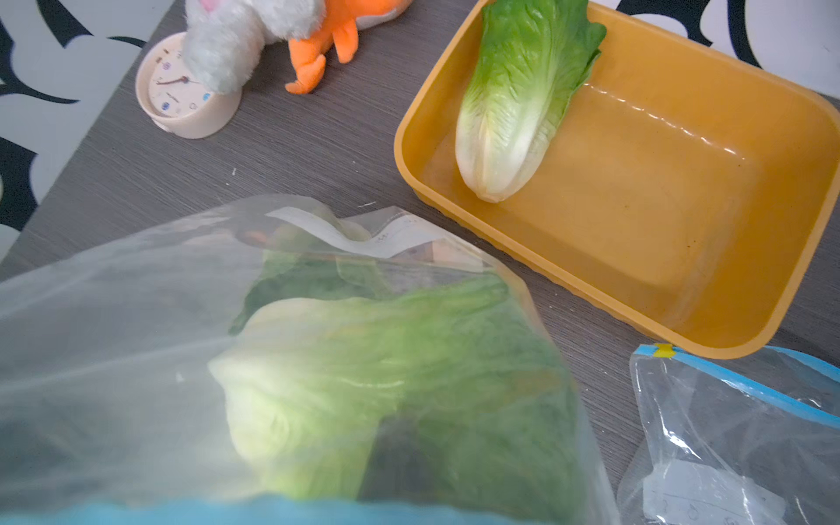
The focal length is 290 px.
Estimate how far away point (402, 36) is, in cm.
38.4
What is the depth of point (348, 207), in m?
0.357
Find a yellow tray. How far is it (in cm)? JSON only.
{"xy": [682, 281], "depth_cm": 29.3}
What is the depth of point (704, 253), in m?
0.293
